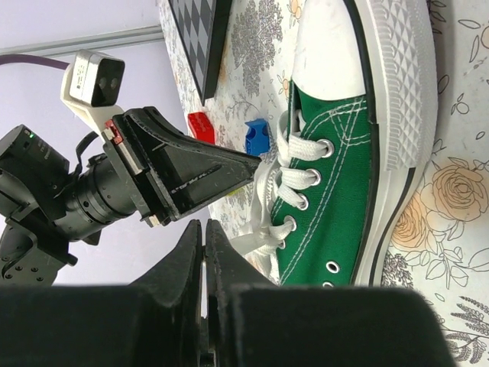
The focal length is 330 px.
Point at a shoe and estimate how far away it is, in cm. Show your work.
Location: (335, 186)
Edge pixels: (280, 120), (425, 165)
Size in the image = √((425 − 280)² + (165 − 120)²) = 152 px
Physical size ≈ 7.8 cm
Depth = focal length × physical size / size in the image = 330 × 7.8 / 152 = 16.9 cm
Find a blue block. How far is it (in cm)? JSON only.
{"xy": [257, 141], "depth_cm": 34.0}
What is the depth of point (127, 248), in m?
0.846
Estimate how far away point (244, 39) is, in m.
0.345
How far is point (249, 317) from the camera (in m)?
0.032
